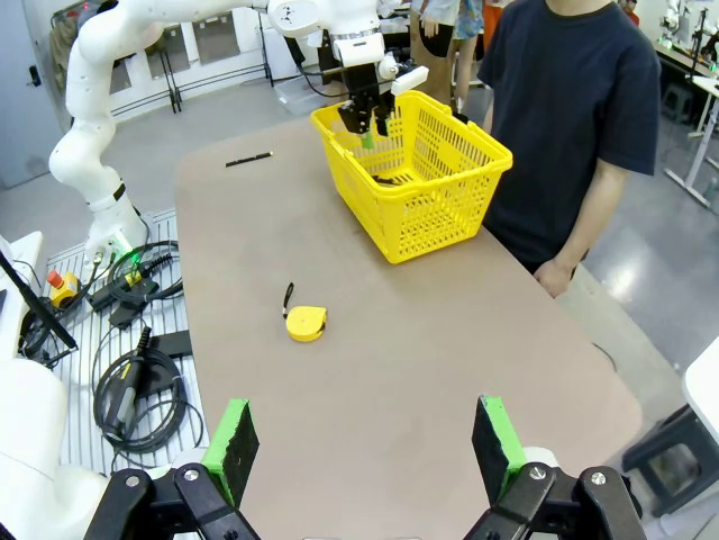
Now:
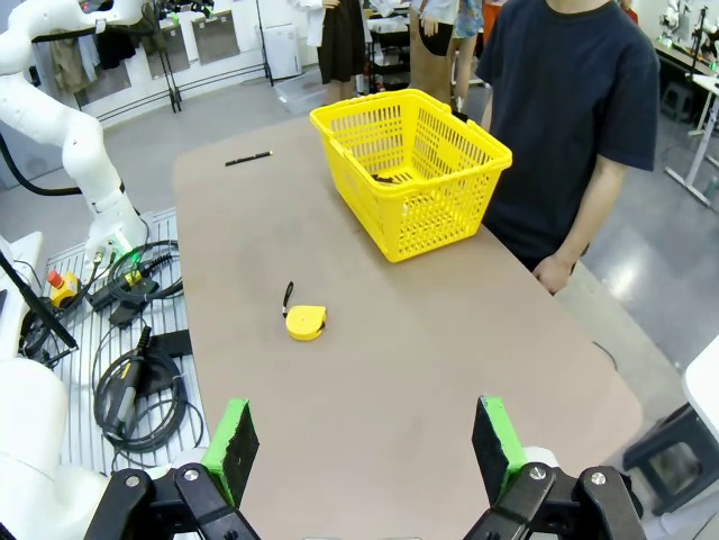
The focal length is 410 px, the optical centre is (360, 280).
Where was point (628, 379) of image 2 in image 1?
[628, 380]
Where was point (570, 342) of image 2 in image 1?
[570, 344]
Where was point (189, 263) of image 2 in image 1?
[189, 264]
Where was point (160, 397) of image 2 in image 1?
[159, 398]
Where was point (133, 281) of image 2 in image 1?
[133, 282]
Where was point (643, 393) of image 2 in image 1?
[642, 394]
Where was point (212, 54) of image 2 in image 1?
[213, 54]
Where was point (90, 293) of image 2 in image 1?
[90, 293]
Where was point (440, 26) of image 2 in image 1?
[441, 27]
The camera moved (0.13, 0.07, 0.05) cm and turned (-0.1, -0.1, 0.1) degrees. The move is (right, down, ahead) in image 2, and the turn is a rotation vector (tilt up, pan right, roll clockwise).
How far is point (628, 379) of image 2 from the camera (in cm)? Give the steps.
In image 1: (628, 380)
Lens distortion: too large to triangulate
Depth by eye ≈ 147.1 cm
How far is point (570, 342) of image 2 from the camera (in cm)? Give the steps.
In image 1: (570, 344)
Lens distortion: too large to triangulate
Depth by eye ≈ 59.5 cm
